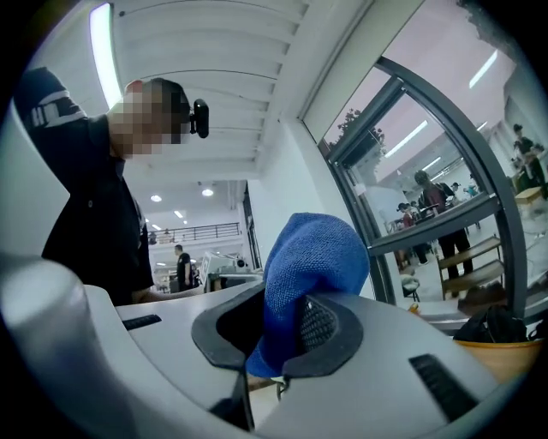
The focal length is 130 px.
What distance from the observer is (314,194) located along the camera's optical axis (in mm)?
950

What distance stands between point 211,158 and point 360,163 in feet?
7.10

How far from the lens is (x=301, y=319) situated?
8.1 cm

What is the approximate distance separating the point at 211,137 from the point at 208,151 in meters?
0.27

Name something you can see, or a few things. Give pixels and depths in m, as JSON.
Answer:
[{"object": "blue cloth", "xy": [308, 256], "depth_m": 0.075}]

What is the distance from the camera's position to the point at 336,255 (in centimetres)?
7.6

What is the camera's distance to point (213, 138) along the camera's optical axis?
1.61 m

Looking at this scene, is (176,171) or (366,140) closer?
(366,140)

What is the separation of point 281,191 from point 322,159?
611 millimetres

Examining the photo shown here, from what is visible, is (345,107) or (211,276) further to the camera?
(345,107)

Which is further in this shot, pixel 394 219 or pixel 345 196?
pixel 345 196

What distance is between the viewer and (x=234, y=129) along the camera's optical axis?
5.211 feet

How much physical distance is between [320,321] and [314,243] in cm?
4.9

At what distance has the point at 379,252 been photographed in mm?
769

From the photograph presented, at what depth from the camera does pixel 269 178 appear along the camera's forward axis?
6.166ft

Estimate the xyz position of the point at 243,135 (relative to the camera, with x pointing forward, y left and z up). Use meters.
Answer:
(1.715, 0.544, 1.260)

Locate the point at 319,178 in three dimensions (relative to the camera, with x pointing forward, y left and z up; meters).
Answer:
(0.993, -0.323, 0.321)

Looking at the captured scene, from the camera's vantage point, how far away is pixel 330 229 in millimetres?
84
